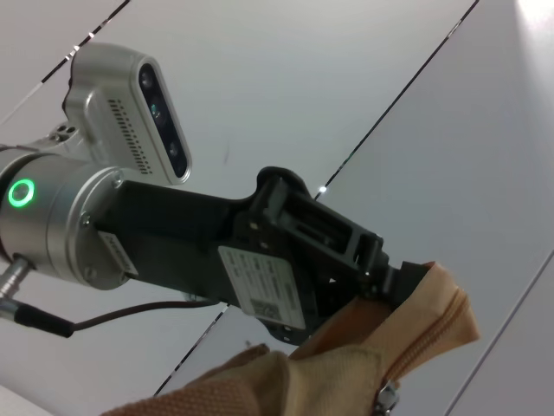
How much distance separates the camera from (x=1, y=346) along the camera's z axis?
1.752 ft

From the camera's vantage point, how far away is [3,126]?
1.888 ft

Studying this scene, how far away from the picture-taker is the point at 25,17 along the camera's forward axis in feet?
2.016
